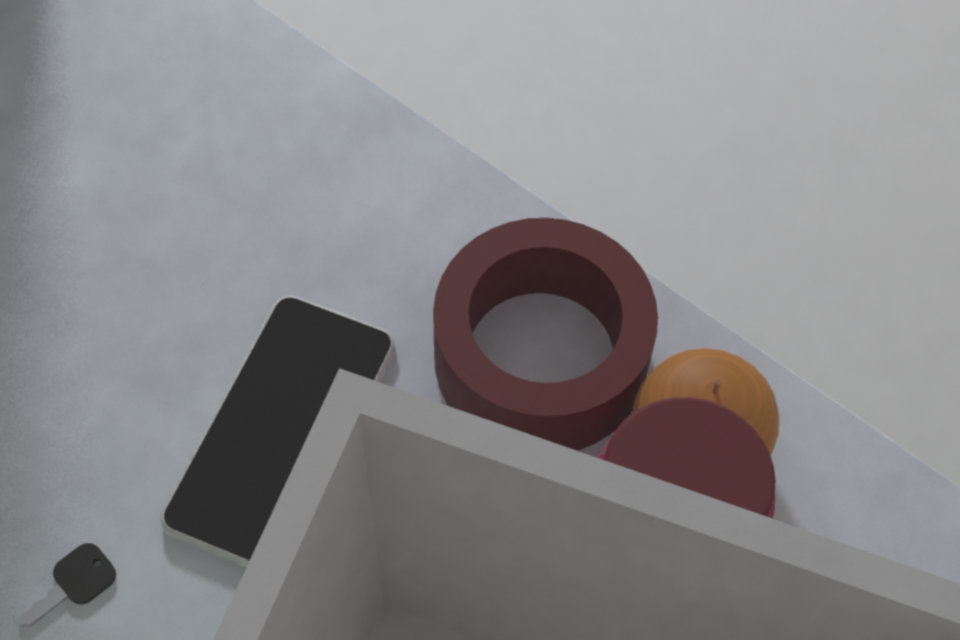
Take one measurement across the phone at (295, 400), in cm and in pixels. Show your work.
Physical span ≈ 14.2 cm
Endpoints: (213, 553), (342, 314)
Span in the image = √((342 − 213)² + (553 − 314)²) = 272 px
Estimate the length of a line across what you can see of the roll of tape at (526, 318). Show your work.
Physical span ≈ 11.1 cm
Endpoints: (437, 288), (649, 361)
Span in the image = √((649 − 437)² + (361 − 288)²) = 224 px
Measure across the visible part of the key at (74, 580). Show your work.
Physical span ≈ 4.9 cm
Endpoints: (20, 621), (106, 557)
Span in the image = √((106 − 20)² + (621 − 557)²) = 107 px
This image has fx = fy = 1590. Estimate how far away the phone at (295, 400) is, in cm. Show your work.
Distance from the camera = focal length × physical span / span in the image = 1590 × 14.2 / 272 = 83.0 cm
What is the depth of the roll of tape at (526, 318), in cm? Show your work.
Distance from the camera = focal length × physical span / span in the image = 1590 × 11.1 / 224 = 78.8 cm
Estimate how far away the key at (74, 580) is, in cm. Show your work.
Distance from the camera = focal length × physical span / span in the image = 1590 × 4.9 / 107 = 72.8 cm
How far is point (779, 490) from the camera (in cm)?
79.2
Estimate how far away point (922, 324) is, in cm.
175.1
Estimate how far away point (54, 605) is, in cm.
75.5
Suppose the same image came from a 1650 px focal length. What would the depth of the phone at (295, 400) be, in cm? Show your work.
Distance from the camera = focal length × physical span / span in the image = 1650 × 14.2 / 272 = 86.1 cm
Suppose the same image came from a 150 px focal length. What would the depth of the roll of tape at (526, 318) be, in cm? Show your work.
Distance from the camera = focal length × physical span / span in the image = 150 × 11.1 / 224 = 7.4 cm
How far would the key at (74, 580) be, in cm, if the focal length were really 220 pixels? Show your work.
Distance from the camera = focal length × physical span / span in the image = 220 × 4.9 / 107 = 10.1 cm
